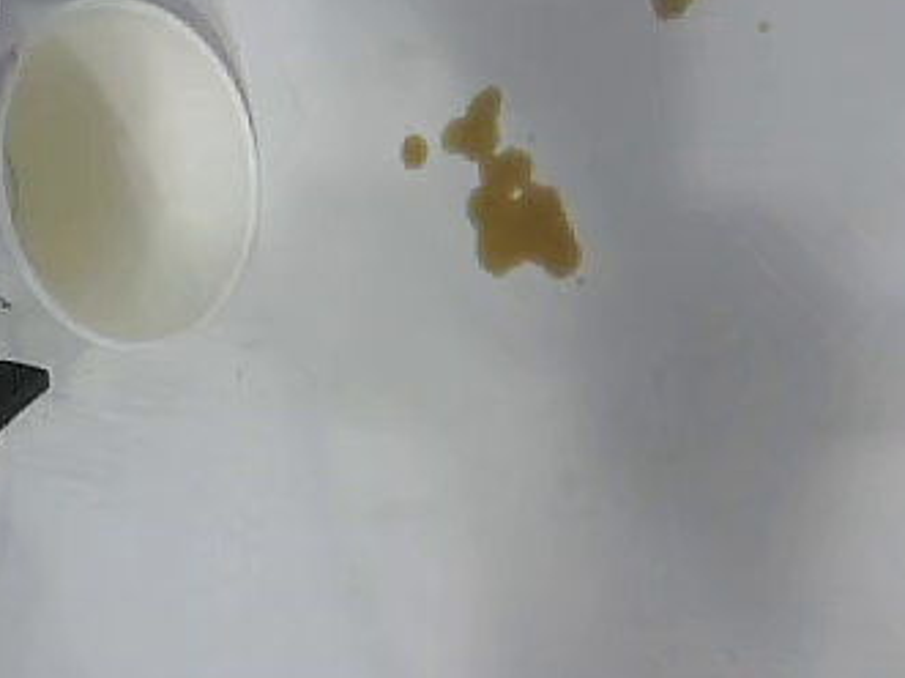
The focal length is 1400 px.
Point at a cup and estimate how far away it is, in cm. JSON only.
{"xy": [129, 173], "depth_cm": 41.0}
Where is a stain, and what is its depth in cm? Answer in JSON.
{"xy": [512, 200], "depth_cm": 34.2}
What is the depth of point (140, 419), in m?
0.42
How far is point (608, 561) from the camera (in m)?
0.33
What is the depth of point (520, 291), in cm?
34.2
